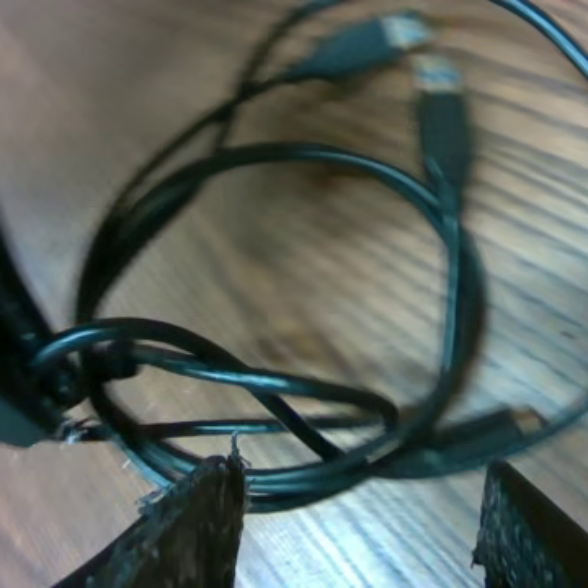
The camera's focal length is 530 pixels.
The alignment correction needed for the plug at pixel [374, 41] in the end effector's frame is 0 cm right and 7 cm up.
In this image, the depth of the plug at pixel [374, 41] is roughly 18 cm.
